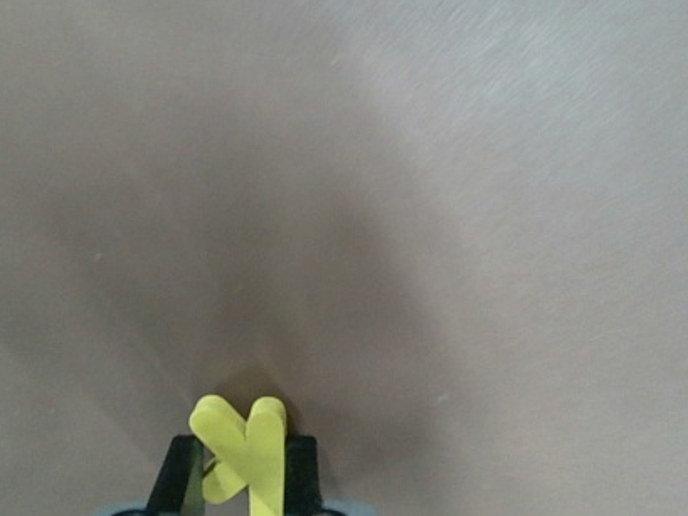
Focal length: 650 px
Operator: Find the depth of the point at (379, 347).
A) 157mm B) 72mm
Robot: A)
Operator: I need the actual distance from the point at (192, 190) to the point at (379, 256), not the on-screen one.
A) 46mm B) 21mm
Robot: A)
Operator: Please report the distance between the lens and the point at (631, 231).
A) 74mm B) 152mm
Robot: B)
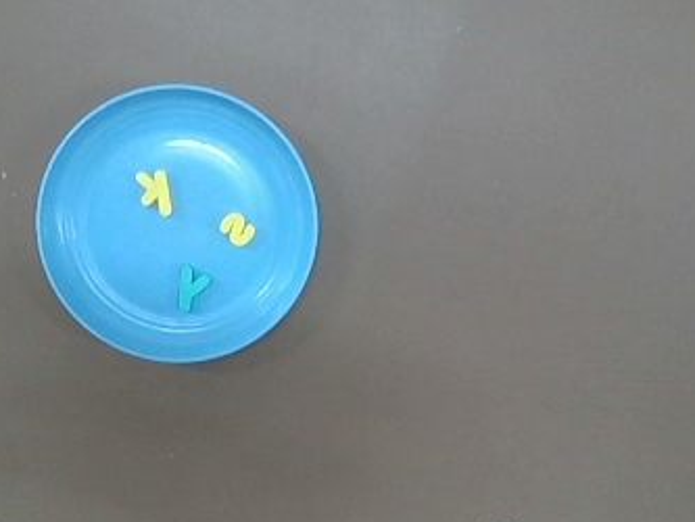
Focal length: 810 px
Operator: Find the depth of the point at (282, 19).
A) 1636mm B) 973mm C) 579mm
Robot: C)
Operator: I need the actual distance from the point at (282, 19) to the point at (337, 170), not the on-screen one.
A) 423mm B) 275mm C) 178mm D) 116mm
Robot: D)
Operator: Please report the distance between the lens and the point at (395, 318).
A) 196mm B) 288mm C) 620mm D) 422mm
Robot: C)
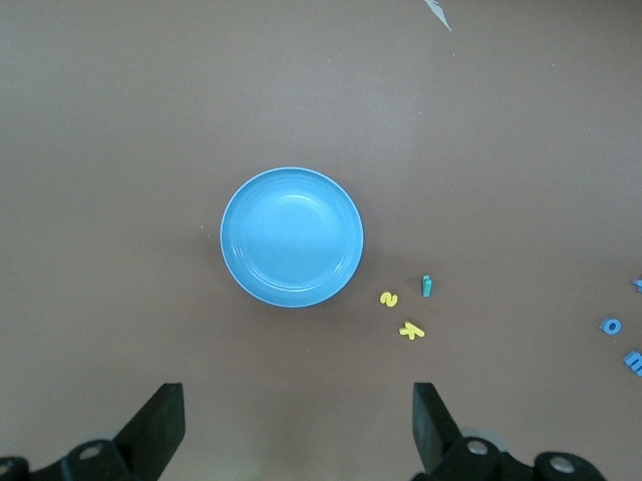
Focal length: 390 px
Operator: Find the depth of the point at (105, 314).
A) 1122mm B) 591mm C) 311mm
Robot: B)
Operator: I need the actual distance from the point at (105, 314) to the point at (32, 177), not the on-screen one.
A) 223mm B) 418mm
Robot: A)
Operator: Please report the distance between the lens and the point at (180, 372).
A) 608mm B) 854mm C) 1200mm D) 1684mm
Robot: A)
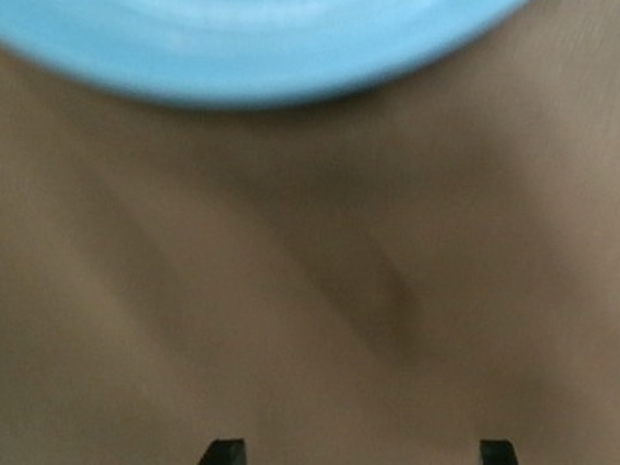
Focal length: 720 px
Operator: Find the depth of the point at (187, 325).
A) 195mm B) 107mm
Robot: A)
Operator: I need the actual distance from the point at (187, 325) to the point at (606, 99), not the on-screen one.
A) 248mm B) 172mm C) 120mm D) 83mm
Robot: C)
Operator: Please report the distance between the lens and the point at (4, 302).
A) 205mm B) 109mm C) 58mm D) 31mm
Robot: A)
